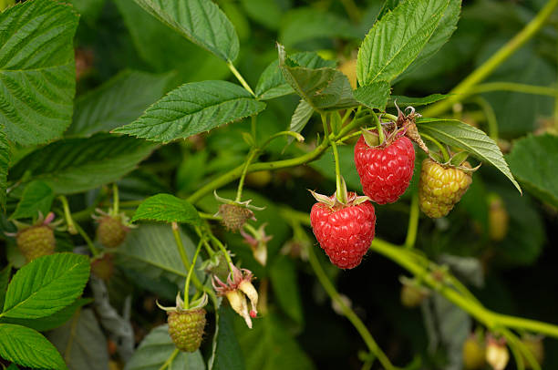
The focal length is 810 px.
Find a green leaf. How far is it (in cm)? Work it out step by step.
Position in the image: (193, 110)
Edges: (115, 130), (264, 103)
Apparent size = sqrt((264 - 115)**2 + (130 - 103)**2) = 151 px
True size ~ 4.7 cm
Depth = focal length * true size / apparent size = 810 * 4.7 / 151 = 25.2 cm
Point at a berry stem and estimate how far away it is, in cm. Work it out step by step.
Position in the image: (191, 272)
Edges: (184, 307), (201, 238)
Apparent size = sqrt((201 - 184)**2 + (307 - 238)**2) = 71 px
True size ~ 2.4 cm
Depth = focal length * true size / apparent size = 810 * 2.4 / 71 = 27.4 cm
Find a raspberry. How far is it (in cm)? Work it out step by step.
Position in the image: (344, 230)
Edges: (334, 195), (353, 267)
Apparent size = sqrt((353 - 334)**2 + (267 - 195)**2) = 74 px
True size ~ 2.3 cm
Depth = focal length * true size / apparent size = 810 * 2.3 / 74 = 25.2 cm
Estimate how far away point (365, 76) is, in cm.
24.3
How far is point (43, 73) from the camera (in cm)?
27.8
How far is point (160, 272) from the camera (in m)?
0.311
